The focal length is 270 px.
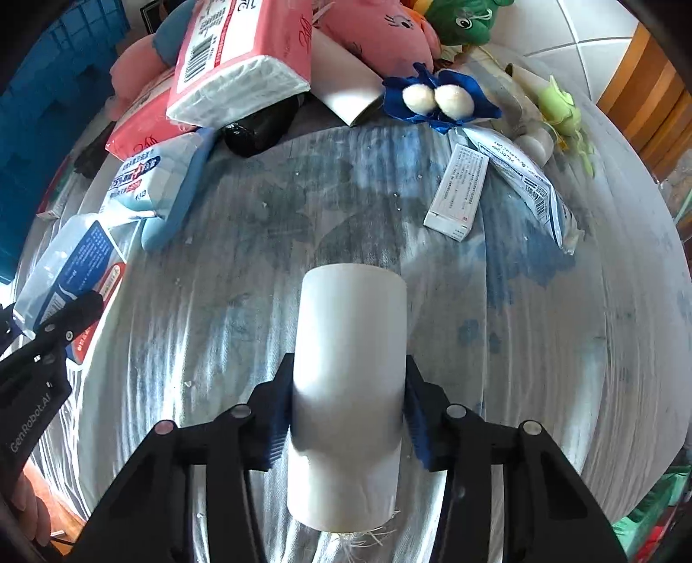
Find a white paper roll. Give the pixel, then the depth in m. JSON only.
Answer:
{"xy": [350, 389], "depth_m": 0.082}

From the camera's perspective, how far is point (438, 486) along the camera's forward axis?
0.10m

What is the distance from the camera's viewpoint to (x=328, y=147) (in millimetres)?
170

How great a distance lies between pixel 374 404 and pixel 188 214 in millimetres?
164

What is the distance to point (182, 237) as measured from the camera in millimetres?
148

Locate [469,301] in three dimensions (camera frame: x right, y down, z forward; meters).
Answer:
(0.068, 0.004, 0.135)

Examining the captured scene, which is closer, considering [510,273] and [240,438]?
[240,438]

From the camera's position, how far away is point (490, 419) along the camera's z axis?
116 mm

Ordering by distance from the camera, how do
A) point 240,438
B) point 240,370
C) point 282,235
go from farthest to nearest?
point 282,235 > point 240,370 > point 240,438

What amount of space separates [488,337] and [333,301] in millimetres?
94

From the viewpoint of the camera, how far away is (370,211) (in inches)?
6.04

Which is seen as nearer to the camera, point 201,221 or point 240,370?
point 240,370

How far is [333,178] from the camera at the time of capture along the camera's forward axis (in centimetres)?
16.1

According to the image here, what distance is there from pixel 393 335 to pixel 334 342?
2.1 cm

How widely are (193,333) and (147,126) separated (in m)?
0.18

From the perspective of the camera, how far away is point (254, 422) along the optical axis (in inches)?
2.85

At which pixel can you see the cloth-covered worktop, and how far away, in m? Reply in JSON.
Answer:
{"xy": [563, 346], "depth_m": 0.128}

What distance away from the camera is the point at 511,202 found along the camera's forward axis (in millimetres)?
160

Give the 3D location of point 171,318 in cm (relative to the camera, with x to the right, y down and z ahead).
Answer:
(-10.3, 1.5, 13.2)
